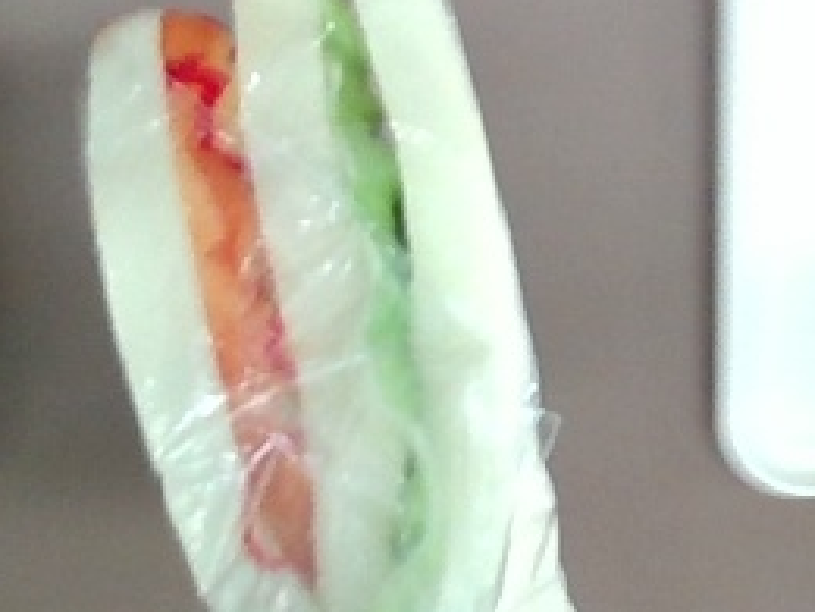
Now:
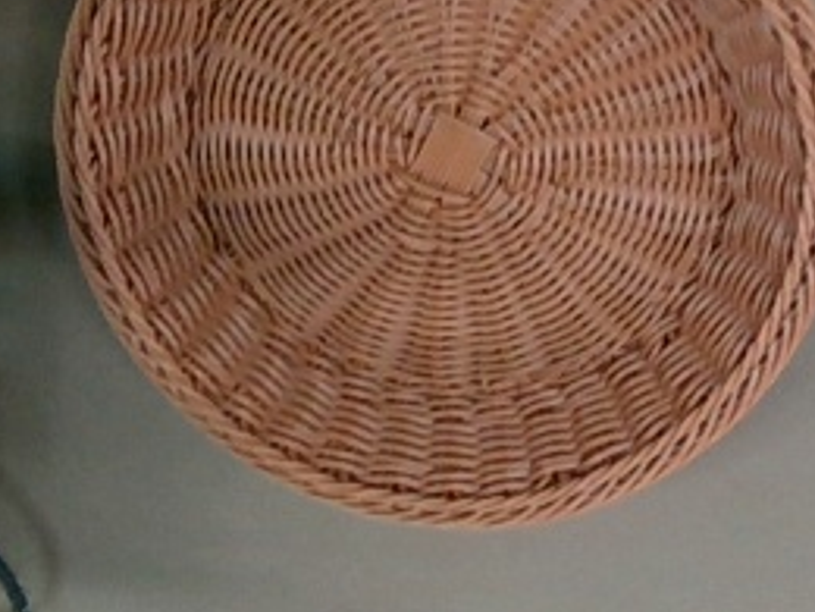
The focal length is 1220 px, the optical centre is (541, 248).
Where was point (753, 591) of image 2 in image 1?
out of view
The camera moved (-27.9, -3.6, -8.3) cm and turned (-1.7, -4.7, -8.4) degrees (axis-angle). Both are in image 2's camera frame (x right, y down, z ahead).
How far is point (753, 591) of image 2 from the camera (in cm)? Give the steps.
Match in image 1: out of view, so can't triangulate
Depth by eye: about 55.9 cm
